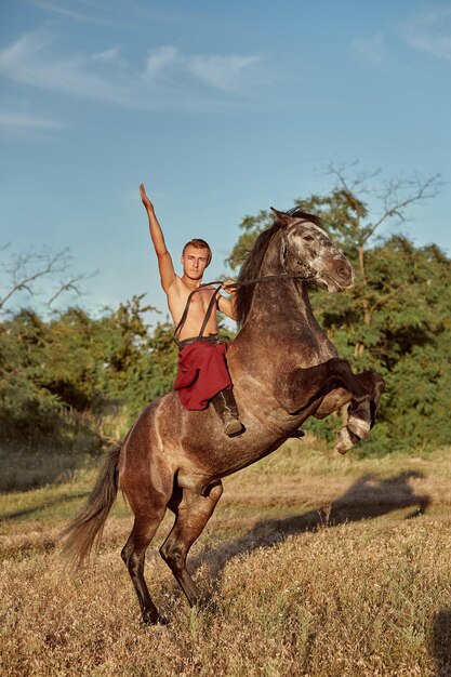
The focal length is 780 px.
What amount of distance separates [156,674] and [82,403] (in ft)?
91.0

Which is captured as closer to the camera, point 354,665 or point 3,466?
point 354,665

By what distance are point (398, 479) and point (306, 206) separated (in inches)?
357

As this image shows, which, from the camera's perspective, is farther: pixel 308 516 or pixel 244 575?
pixel 308 516

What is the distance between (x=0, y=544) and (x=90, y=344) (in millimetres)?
20964

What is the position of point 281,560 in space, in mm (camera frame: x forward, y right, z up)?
(8164, 587, -2320)

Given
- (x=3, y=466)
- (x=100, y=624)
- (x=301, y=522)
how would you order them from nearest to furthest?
1. (x=100, y=624)
2. (x=301, y=522)
3. (x=3, y=466)

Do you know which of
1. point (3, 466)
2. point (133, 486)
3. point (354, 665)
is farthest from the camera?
point (3, 466)

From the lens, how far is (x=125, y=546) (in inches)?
283

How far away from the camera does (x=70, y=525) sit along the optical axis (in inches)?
308

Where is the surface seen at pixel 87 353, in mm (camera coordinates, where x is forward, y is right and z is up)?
(30594, -5414, -571)

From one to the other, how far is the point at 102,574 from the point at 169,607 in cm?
148

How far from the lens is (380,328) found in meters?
23.9

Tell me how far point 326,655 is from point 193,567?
3.81m

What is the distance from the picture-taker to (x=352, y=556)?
326 inches

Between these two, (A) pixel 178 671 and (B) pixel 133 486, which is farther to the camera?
(B) pixel 133 486

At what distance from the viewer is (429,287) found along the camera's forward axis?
79.8 feet

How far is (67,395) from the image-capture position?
31.8 m

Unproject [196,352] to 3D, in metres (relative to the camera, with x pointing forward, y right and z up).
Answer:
(6.55, -0.24, -0.11)

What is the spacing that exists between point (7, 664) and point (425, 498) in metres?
11.4

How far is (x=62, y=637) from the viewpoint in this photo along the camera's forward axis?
579 cm

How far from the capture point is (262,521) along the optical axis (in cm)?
1328

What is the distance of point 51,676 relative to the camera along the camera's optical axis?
4930mm
